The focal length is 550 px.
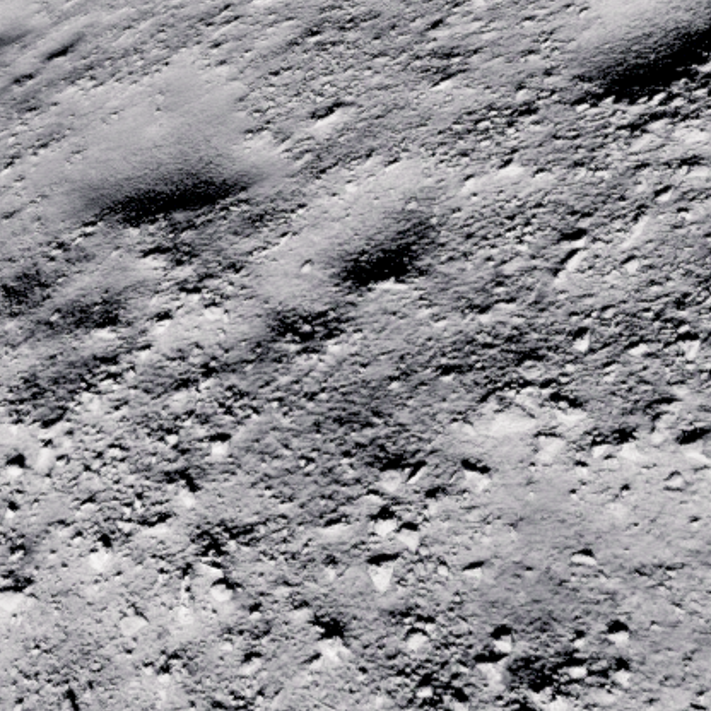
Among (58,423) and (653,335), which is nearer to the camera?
(653,335)

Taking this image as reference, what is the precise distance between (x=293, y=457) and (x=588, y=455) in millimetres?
897

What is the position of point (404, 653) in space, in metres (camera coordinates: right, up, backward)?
(0.12, -0.76, -1.38)

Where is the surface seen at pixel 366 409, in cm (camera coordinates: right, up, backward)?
(3, -18, -183)

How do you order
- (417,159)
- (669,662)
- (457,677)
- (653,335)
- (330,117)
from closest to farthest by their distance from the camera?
(669,662) < (457,677) < (653,335) < (417,159) < (330,117)

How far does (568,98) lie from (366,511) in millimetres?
1876

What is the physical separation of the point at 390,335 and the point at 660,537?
1.01 m

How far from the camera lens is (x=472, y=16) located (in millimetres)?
2883

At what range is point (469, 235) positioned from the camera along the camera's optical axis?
6.88 ft

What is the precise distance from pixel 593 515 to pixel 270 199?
191 centimetres

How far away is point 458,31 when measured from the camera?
2853 millimetres

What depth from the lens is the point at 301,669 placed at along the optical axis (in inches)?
56.3

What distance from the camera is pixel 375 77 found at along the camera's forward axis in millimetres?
2863

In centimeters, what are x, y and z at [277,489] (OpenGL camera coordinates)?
(-26, -44, -176)

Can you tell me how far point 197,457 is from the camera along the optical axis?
1.92m

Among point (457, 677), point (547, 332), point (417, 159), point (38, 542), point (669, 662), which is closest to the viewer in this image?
point (669, 662)

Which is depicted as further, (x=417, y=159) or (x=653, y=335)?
(x=417, y=159)

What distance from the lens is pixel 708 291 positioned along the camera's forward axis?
167 cm

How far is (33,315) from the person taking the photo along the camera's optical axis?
8.74ft

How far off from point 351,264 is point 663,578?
1.46 metres

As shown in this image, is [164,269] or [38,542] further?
[164,269]

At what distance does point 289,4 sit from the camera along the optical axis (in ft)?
12.0

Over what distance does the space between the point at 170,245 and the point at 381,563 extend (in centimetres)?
184
